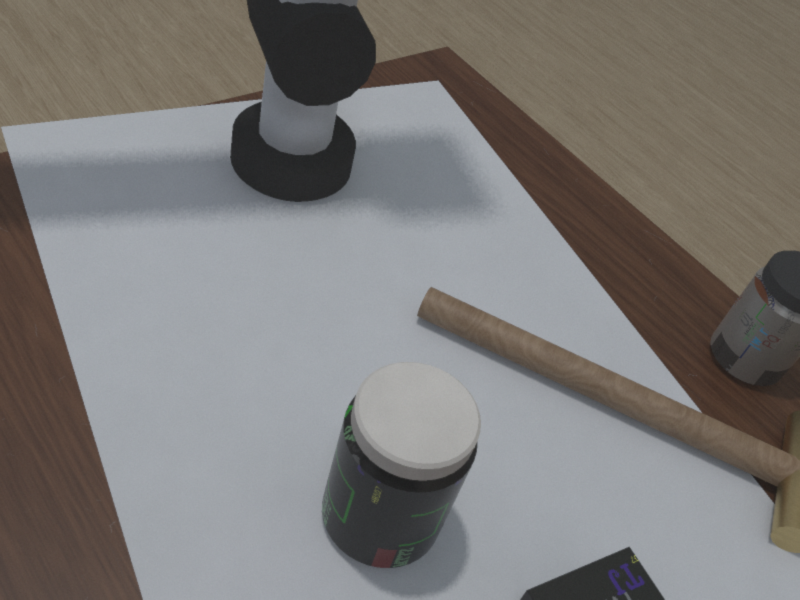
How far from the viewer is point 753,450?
0.611 meters

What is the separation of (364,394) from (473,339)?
198 mm

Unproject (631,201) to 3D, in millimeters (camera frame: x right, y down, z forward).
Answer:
(562, -239, 2119)

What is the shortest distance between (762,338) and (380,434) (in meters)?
0.349

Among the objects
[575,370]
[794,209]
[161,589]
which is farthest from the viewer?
[794,209]

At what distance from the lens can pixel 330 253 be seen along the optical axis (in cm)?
69.4

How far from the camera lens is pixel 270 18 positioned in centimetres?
63.0

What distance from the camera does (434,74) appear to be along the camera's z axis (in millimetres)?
906

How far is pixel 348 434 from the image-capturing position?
1.531ft

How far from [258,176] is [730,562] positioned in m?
0.451

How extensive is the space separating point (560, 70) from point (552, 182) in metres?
1.770

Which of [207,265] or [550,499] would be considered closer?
[550,499]

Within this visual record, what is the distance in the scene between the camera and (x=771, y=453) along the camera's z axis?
2.005ft

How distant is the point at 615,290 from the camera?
28.91 inches

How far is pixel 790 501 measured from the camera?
1.929 ft

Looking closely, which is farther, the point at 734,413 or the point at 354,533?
the point at 734,413

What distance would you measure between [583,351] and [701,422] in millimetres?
104

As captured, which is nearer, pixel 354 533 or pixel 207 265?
pixel 354 533

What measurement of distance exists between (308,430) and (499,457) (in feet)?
0.429

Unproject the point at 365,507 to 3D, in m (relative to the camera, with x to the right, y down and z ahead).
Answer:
(-0.019, 0.113, 0.475)

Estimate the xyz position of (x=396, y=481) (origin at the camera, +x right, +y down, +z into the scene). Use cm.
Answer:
(-0.2, 9.4, 45.2)

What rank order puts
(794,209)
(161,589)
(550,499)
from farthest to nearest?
(794,209)
(550,499)
(161,589)

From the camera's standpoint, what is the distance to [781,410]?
678 millimetres
